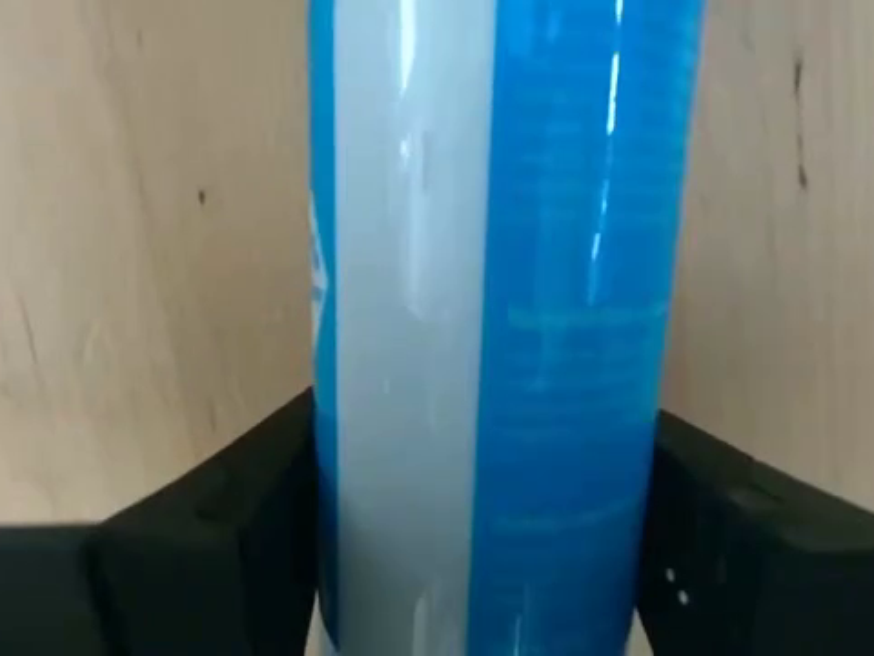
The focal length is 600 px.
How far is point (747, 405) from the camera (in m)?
0.096
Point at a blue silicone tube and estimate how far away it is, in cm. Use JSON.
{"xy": [501, 106], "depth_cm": 6.0}
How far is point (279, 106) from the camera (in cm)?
8.8
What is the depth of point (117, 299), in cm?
9.7
